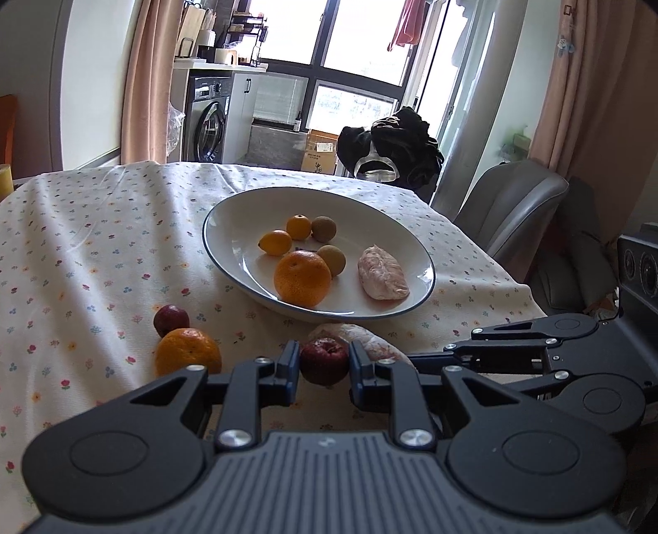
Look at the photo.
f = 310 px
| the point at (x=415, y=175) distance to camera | 1.16 m |
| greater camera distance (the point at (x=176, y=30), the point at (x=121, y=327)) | the point at (x=176, y=30) |
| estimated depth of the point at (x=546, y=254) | 1.15 m |
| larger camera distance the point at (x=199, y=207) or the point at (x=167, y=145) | the point at (x=167, y=145) |
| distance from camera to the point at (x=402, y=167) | 1.17 m |
